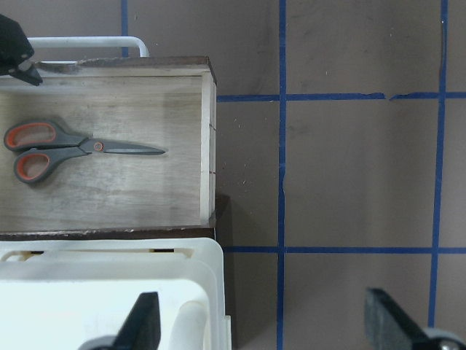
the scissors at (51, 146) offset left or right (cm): 23.9 left
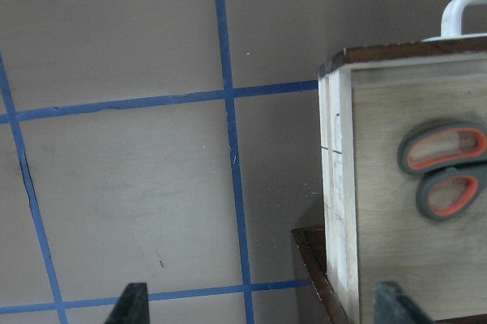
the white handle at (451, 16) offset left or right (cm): 13.4 right
